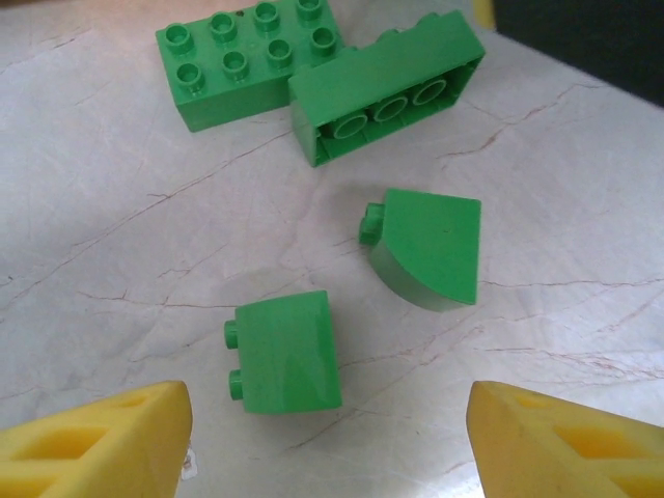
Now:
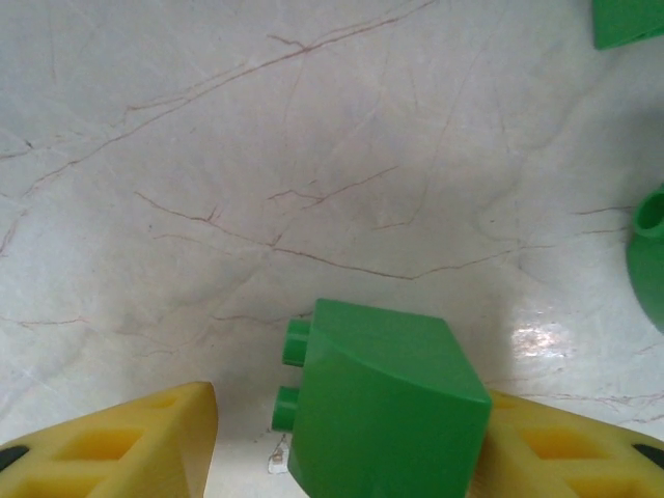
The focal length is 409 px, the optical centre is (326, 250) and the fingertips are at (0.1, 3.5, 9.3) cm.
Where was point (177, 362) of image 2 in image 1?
[95, 394]
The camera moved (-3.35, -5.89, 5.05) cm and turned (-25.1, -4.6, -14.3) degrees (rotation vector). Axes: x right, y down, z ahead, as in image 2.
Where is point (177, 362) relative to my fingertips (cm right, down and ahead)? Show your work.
Match in image 1: (95, 394)
Lens distortion: small
Corrected for the turn = (95, 394) rotated by (25.1, 4.6, 14.3) degrees = (137, 156)
Disparity in y = 156 − 362 = -206 px
Pixels from centre = 156 − 250 = -94 px
Depth = (focal length × move down − pixels from centre × move ahead) / disparity = (409 × (-5.89) − (-94) × 5.05) / (-206) = (-2409.01 − (-474.7)) / (-206) = -1934.31 / (-206) = 9.4 cm
Right of the camera = (x − centre x) × depth / focal length = (177 − 326) × 9.4 / 409 = -3.4 cm
Down from the camera = (y − centre y) × depth / focal length = (362 − 250) × 9.4 / 409 = 2.6 cm
Offset = (right, down, depth) − fingertips = (-3.4, 2.6, 9.4) − (0.1, 3.5, 9.3) = (-3.5, -0.9, 0.1) cm
If I closed now, would that point be between the fingertips? maybe
